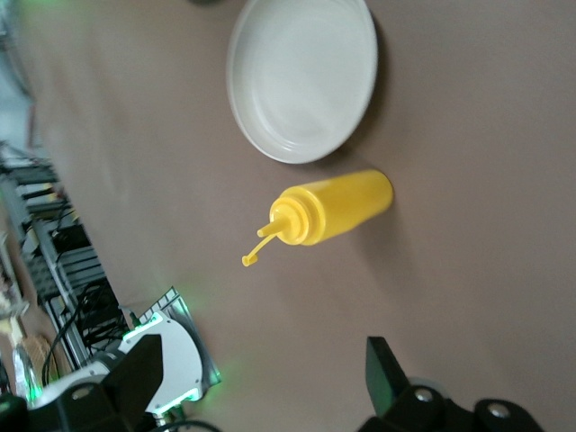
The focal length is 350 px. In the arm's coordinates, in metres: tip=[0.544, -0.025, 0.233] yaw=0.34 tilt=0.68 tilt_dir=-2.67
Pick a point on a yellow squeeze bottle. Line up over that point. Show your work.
Yellow squeeze bottle: at (315, 211)
Going straight down, the gripper lands at: (427, 239)
Error right in the image ~ -0.038 m
Error up in the image ~ 0.045 m
Image right, in the arm's axes = (cos(yaw), sin(yaw)) = (cos(0.34), sin(0.34)) = (0.943, 0.333)
Image up, in the arm's axes = (-sin(yaw), cos(yaw)) = (-0.333, 0.943)
Move = error right * image right + error up * image up = -0.038 * (0.943, 0.333) + 0.045 * (-0.333, 0.943) = (-0.051, 0.030) m
Goal = tip + move = (0.544, -0.025) + (-0.051, 0.030) = (0.493, 0.005) m
Length of the move = sqrt((-0.051)**2 + 0.030**2) = 0.059 m
Already lined up (within 0.02 m)? 0.059 >= 0.02, so no
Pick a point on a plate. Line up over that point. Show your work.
Plate: at (302, 56)
Going straight down, the gripper lands at: (427, 239)
Error right in the image ~ -0.147 m
Error up in the image ~ 0.192 m
Image right, in the arm's axes = (cos(yaw), sin(yaw)) = (cos(0.34), sin(0.34)) = (0.943, 0.333)
Image up, in the arm's axes = (-sin(yaw), cos(yaw)) = (-0.333, 0.943)
Move = error right * image right + error up * image up = -0.147 * (0.943, 0.333) + 0.192 * (-0.333, 0.943) = (-0.203, 0.132) m
Goal = tip + move = (0.544, -0.025) + (-0.203, 0.132) = (0.341, 0.107) m
Length of the move = sqrt((-0.203)**2 + 0.132**2) = 0.242 m
Already lined up (within 0.02 m)? 0.242 >= 0.02, so no
